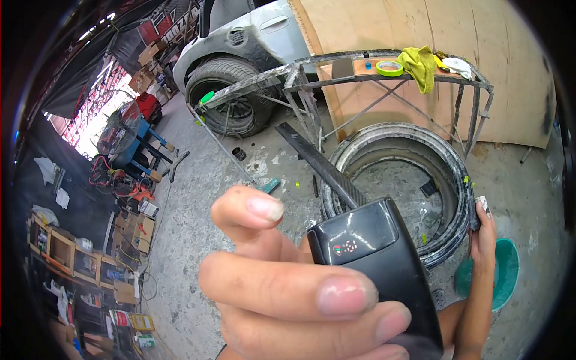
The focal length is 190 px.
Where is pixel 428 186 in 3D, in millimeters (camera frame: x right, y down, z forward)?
(672, -11, 748)

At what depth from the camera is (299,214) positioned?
0.98 m

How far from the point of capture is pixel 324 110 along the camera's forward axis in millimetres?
1234

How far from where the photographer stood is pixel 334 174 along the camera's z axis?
71.5 cm

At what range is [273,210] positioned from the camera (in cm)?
6.4

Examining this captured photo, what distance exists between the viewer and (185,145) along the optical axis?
179.7 centimetres

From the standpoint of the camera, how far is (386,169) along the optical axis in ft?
2.94

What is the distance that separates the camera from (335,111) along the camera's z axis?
2.926 ft

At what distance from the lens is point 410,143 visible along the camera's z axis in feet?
2.69

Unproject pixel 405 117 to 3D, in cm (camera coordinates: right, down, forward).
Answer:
(58.5, -37.9, 79.7)

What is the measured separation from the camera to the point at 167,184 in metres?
1.58

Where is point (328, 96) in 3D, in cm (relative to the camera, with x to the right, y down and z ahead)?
(16.6, -46.7, 83.3)
